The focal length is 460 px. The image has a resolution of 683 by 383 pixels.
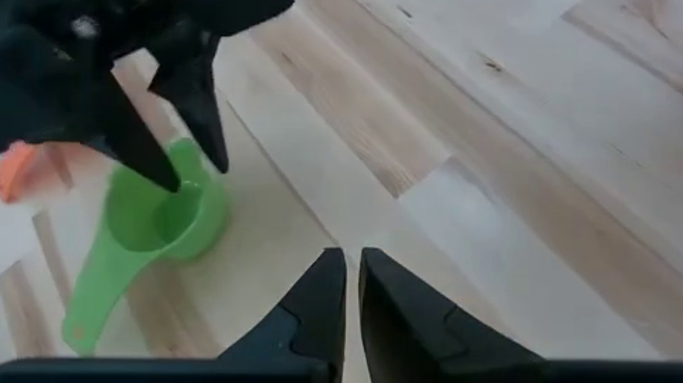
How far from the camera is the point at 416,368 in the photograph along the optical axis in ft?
0.215

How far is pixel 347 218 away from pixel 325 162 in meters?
0.043

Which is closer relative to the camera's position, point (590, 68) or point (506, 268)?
point (506, 268)

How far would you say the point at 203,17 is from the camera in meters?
0.179

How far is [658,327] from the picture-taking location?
0.732ft

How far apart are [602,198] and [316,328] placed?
0.232 meters

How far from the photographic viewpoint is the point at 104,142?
0.225 metres

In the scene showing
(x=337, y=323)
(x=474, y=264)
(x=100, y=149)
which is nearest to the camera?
(x=337, y=323)

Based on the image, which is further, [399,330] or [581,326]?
[581,326]

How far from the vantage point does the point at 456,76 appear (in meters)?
0.300

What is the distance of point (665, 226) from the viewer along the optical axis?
0.784 ft

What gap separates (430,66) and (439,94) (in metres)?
0.023

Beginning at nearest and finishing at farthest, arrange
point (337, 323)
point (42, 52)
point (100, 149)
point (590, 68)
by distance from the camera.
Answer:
point (337, 323) < point (42, 52) < point (100, 149) < point (590, 68)

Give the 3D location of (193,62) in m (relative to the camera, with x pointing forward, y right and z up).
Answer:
(0.207, -0.069, 0.060)

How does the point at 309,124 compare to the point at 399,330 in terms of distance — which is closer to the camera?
the point at 399,330

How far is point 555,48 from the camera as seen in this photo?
0.291 metres

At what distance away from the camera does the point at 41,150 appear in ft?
1.204

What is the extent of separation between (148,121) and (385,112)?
18.7 cm

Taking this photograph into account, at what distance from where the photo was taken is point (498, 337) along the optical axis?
0.219ft

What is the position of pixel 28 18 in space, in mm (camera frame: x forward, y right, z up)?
(148, -107, 59)

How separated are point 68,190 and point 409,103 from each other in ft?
0.877

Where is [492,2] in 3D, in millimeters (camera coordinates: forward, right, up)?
(315, 102, 128)

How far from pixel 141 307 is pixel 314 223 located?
12.7cm
